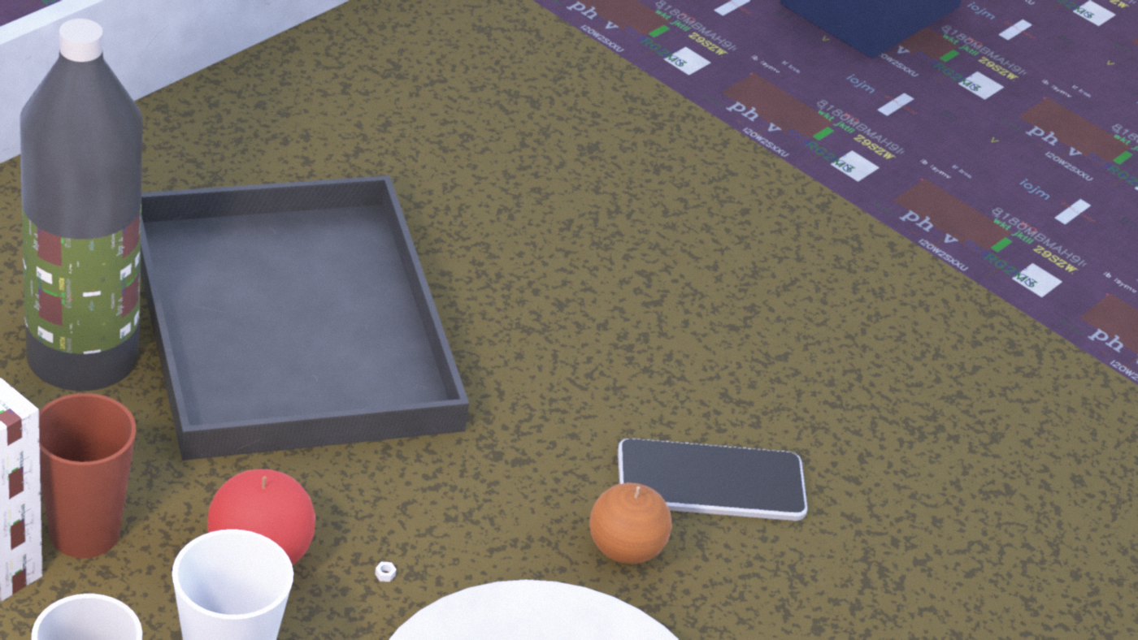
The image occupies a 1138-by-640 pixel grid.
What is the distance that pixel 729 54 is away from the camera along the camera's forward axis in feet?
11.54

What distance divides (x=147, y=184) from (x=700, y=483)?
562 mm

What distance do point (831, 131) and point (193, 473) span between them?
1767 millimetres

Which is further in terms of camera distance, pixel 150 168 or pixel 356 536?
pixel 150 168

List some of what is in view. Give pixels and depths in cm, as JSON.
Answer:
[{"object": "phone", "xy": [717, 477], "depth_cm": 187.0}, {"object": "tray", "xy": [294, 317], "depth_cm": 195.3}]

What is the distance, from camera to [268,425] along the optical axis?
1.82 metres

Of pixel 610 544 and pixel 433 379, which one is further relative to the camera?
pixel 433 379

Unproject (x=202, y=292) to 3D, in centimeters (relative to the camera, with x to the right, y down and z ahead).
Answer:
(-30.1, -2.2, 196.1)

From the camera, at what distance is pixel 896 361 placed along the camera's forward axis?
201.6cm

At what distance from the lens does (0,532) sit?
164.8cm

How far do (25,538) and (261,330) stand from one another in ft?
1.07

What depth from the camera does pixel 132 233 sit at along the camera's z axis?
1791 millimetres

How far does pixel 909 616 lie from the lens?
1.80 m

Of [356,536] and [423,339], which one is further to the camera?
[423,339]

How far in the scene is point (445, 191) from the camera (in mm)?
2107

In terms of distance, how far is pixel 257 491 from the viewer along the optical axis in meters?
1.71

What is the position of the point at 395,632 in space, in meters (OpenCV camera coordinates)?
(-0.123, 0.221, 1.688)

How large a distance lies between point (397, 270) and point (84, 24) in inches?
16.20
